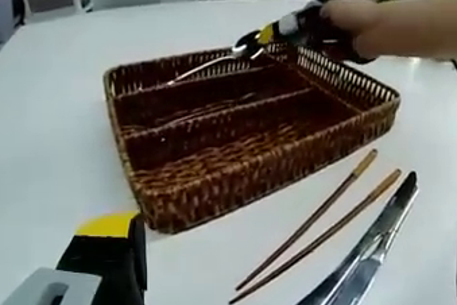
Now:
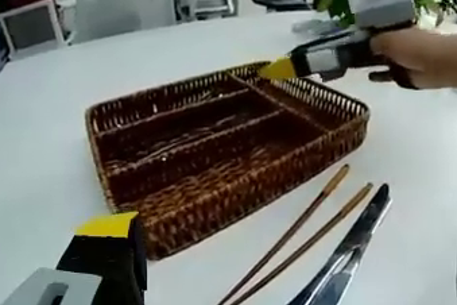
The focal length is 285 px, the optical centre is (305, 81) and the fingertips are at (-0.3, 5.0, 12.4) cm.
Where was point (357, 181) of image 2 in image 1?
[386, 166]
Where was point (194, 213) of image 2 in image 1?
[220, 185]
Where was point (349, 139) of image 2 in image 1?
[379, 124]
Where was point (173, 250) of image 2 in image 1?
[192, 223]
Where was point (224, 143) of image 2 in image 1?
[252, 116]
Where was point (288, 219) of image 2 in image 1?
[316, 198]
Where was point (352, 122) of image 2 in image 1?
[382, 106]
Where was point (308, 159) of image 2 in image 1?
[339, 139]
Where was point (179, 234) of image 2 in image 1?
[201, 206]
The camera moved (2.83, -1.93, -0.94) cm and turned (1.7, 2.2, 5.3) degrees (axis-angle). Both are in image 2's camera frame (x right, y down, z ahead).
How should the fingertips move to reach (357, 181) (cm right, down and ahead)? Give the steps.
Match in image 1: (386, 166)
Lens distortion: too large to triangulate
Estimated depth ≈ 32.5 cm
Right of the camera ≈ 6.3 cm
Down from the camera ≈ 12.0 cm
From the fingertips = (right, down, depth) − fingertips = (6.3, 12.0, 32.5) − (-0.3, 5.0, 12.4) = (6.6, 7.0, 20.1) cm
Would the fingertips close on that exact spot? no
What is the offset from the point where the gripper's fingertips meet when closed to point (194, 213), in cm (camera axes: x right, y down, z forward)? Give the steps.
Match in image 1: (220, 185)
Lens distortion: too large to triangulate
Estimated depth ≈ 21.1 cm
Right of the camera ≈ -9.4 cm
Down from the camera ≈ 11.2 cm
From the fingertips = (right, down, depth) − fingertips = (-9.4, 11.2, 21.1) − (-0.3, 5.0, 12.4) = (-9.1, 6.2, 8.7) cm
Would the fingertips close on that exact spot? no
